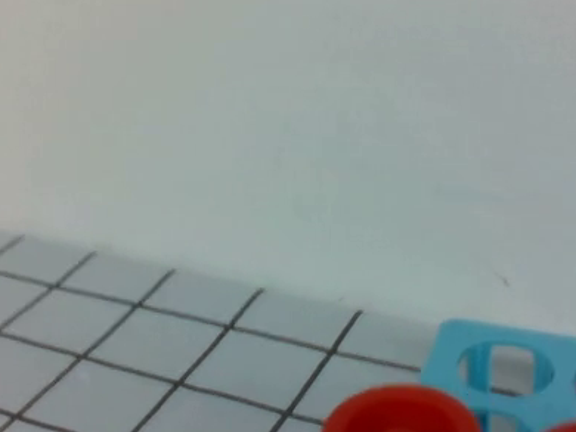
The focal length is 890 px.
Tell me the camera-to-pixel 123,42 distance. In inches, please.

Roughly 14.9 inches.

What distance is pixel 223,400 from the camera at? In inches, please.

Roughly 13.8 inches.

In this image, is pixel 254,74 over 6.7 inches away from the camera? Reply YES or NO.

YES.

